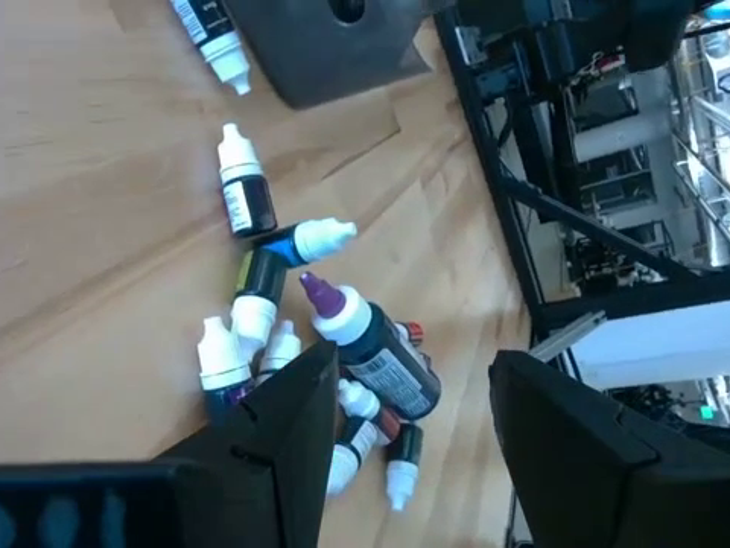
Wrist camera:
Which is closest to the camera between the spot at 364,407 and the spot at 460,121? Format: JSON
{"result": "spot at 364,407"}

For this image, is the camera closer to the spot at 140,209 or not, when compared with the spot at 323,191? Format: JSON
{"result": true}

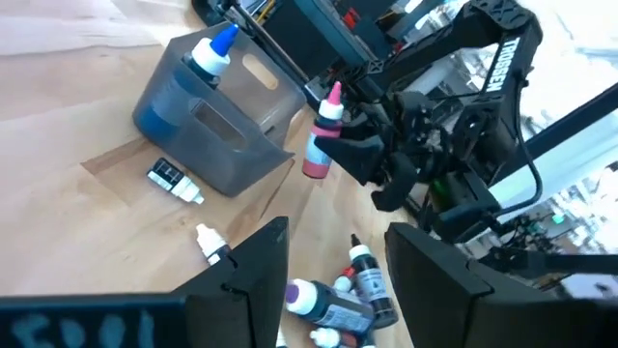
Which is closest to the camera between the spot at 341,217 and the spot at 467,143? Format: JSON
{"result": "spot at 467,143"}

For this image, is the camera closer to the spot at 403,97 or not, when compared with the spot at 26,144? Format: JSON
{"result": false}

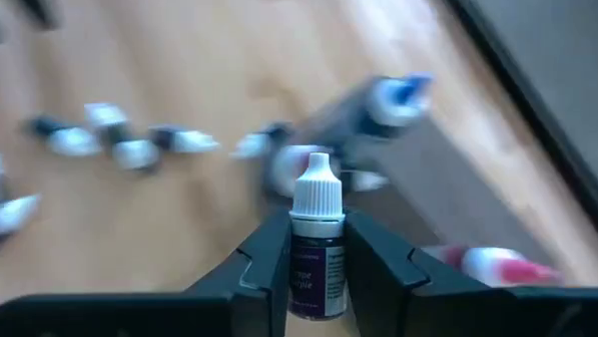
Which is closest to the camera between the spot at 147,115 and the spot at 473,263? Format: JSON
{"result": "spot at 473,263"}

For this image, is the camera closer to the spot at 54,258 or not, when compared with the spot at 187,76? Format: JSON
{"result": true}

